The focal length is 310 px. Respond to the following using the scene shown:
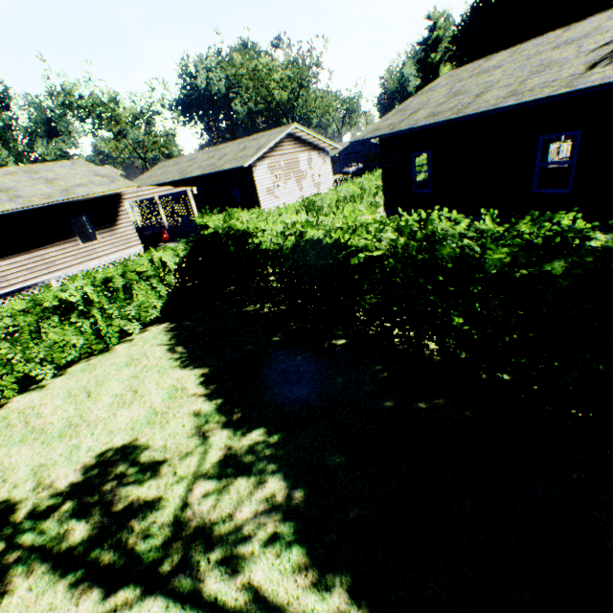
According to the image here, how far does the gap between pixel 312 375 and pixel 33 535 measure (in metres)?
5.03

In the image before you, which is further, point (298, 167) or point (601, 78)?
point (298, 167)

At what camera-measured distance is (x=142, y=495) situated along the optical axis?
4773 mm

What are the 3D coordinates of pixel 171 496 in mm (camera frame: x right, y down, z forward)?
(-2050, 2896, 4668)

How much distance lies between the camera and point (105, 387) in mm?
7680

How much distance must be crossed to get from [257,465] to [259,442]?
45 centimetres

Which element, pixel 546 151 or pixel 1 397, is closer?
pixel 1 397

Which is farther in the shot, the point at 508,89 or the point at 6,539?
the point at 508,89

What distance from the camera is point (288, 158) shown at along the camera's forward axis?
25.1 m

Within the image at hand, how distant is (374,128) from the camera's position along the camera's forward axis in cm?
1388

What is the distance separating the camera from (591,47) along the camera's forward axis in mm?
8469

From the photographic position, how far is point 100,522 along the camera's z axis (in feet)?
14.8

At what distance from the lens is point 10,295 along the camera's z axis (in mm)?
15188

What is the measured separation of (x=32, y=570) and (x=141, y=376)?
164 inches

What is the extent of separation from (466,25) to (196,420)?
232ft

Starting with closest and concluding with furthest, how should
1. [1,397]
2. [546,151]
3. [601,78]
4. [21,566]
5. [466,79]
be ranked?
[21,566], [601,78], [1,397], [466,79], [546,151]

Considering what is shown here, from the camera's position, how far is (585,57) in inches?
318

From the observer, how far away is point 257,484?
460 centimetres

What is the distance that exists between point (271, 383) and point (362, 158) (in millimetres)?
62597

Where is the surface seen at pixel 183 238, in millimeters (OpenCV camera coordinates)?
(-10064, -5600, 25062)

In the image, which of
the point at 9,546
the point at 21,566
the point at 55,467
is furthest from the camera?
the point at 55,467

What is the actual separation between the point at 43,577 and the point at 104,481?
4.27ft

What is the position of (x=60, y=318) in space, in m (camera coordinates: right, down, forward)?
(-6.69, 0.33, 8.34)
